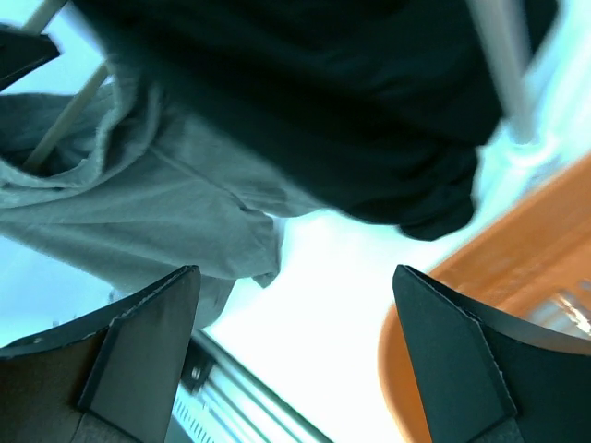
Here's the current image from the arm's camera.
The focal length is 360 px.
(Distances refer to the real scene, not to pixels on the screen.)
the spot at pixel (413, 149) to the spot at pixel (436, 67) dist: 88 mm
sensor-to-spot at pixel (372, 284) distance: 487 mm
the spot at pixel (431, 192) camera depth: 405 mm
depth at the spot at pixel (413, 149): 413 mm
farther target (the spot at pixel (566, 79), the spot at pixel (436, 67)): The spot at pixel (566, 79)
